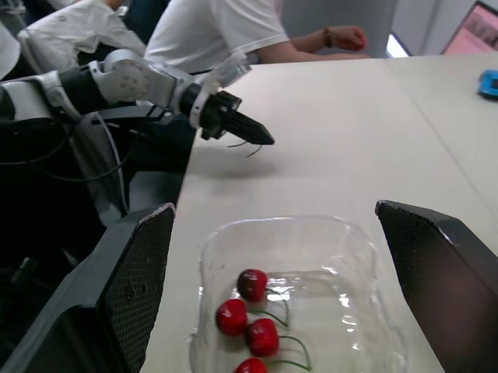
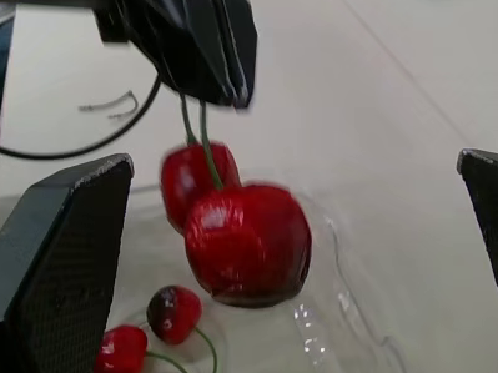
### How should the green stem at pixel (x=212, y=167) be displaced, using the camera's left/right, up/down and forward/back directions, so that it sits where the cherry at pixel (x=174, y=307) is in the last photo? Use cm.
Left by 3.6 centimeters, down by 9.5 centimeters, forward by 15.3 centimeters.

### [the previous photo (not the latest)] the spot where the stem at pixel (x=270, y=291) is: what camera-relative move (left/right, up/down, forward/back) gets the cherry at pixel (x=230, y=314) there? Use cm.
Right by 3.8 centimeters, up by 1.0 centimeters, forward by 3.4 centimeters.

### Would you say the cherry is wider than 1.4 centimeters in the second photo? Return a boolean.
True

